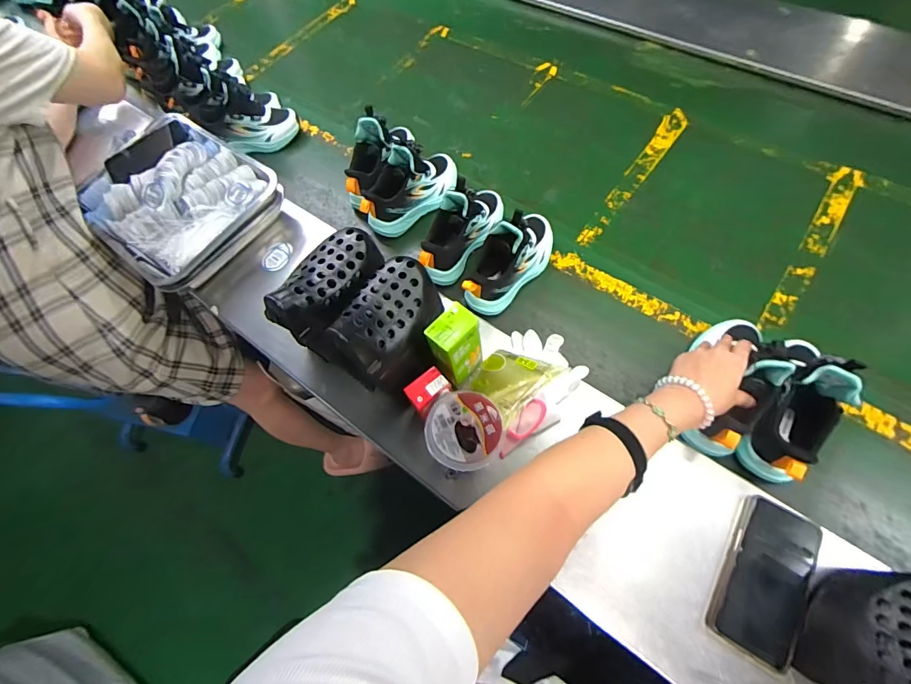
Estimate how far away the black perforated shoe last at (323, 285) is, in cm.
49.9
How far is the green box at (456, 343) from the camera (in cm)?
51.7
